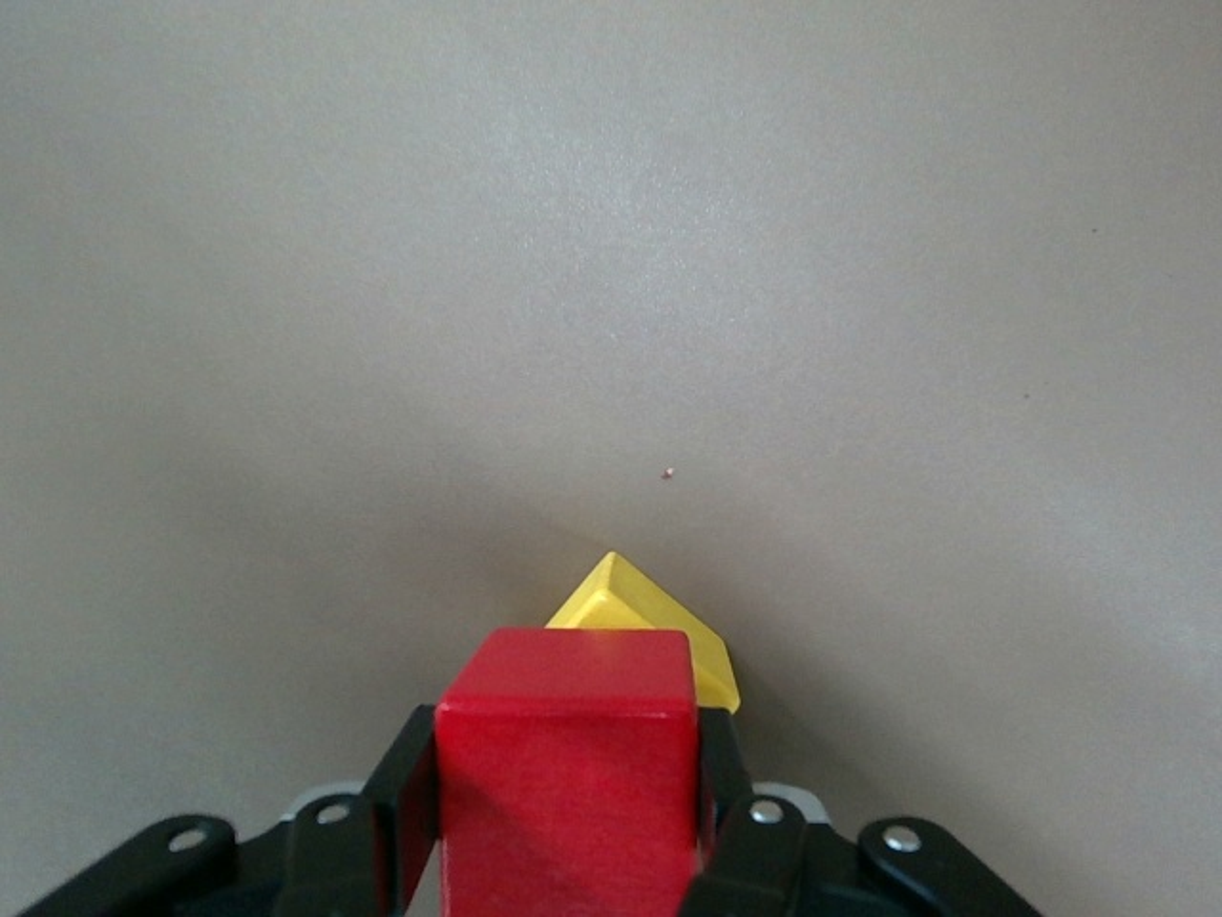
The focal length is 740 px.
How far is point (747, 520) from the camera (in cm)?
23.6
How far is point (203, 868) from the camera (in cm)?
10.1
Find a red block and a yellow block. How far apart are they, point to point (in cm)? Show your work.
Red block: at (566, 726), depth ≈ 13.4 cm
Yellow block: at (617, 597), depth ≈ 20.4 cm
Offset in the image plane ≈ 1.5 cm
Depth offset = 20.4 − 13.4 = 7.0 cm
Straight-line distance = √(offset in the image plane² + depth offset²) = √(1.5² + 7.0²) = 7.2 cm
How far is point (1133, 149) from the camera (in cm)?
21.9
